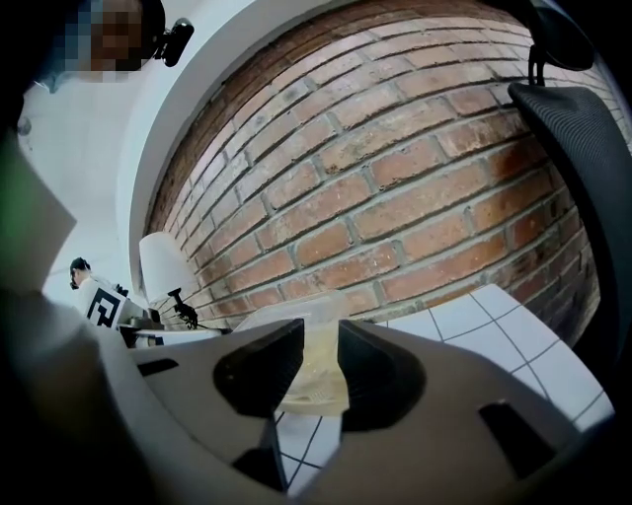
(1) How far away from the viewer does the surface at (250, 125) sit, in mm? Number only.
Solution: 257
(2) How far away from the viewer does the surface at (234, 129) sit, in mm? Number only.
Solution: 272
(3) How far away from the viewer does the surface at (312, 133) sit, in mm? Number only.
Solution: 221
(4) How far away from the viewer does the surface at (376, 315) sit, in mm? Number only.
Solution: 250
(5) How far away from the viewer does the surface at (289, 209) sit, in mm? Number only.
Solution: 266
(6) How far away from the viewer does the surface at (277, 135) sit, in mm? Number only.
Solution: 242
